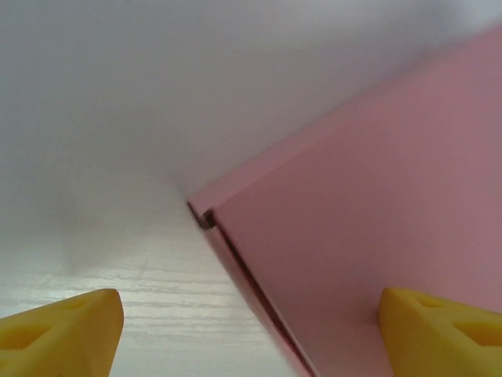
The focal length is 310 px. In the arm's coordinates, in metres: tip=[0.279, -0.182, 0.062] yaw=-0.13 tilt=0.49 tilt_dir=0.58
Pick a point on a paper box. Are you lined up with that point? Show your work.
Paper box: pixel (376, 228)
Where the gripper would land: (214, 252)
Offset right in the image ≈ 0.040 m
Offset up in the image ≈ 0.020 m
Image right, in the arm's axes = (cos(yaw), sin(yaw)) = (cos(-0.13), sin(-0.13)) = (0.992, -0.130)
Image up, in the arm's axes = (-sin(yaw), cos(yaw)) = (0.130, 0.992)
Move = offset right · image right + offset up · image up = 0.040 · (0.992, -0.130) + 0.020 · (0.130, 0.992) = (0.042, 0.015) m
New position = tip + move = (0.279, -0.182) + (0.042, 0.015) = (0.321, -0.167) m
Distance to move = √(0.042² + 0.015²) = 0.045 m
Lined up (within 0.02 m)? 0.045 ≥ 0.02, so no
